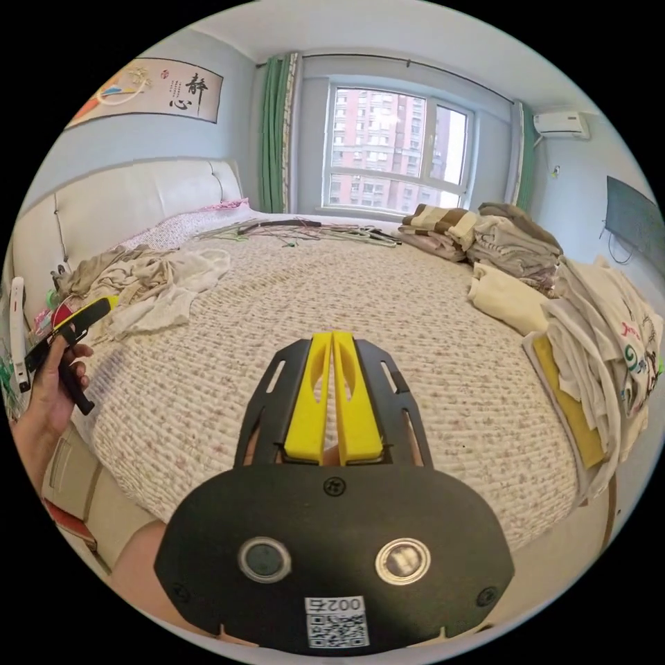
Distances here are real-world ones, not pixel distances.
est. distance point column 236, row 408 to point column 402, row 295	47.4 centimeters
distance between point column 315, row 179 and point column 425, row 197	165.3 centimeters
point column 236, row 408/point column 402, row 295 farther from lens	point column 402, row 295
